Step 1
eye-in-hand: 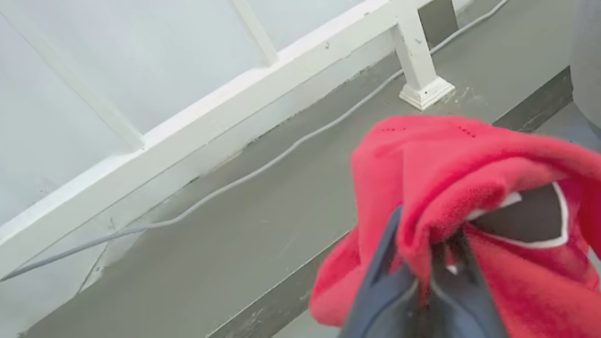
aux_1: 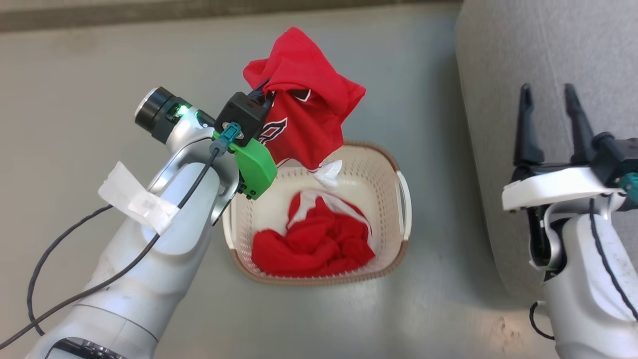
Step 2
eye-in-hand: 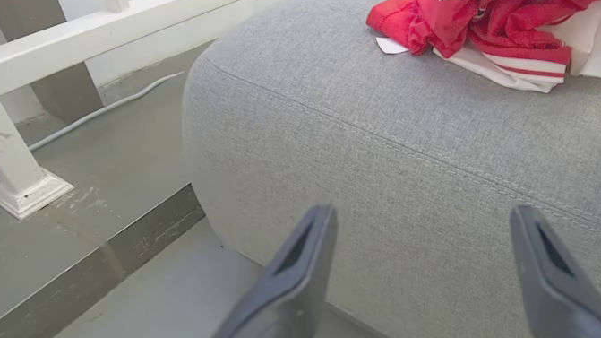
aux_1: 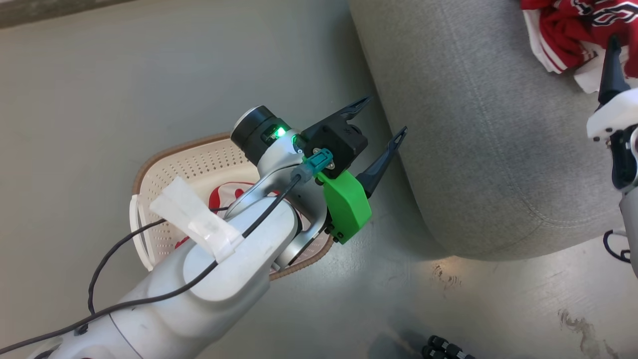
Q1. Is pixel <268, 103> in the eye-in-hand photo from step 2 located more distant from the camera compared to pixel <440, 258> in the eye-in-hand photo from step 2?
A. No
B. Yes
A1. B. Yes

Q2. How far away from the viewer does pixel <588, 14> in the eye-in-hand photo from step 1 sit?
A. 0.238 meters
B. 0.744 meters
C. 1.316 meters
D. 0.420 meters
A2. D. 0.420 meters

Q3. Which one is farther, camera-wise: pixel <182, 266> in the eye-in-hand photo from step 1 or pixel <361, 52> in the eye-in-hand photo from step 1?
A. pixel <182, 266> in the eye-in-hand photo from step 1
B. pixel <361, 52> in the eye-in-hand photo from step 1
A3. B. pixel <361, 52> in the eye-in-hand photo from step 1

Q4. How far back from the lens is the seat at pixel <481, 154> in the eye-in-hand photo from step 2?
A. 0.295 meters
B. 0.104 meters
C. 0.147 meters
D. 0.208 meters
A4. A. 0.295 meters

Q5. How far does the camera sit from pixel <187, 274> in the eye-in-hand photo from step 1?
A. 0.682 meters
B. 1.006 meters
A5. A. 0.682 meters

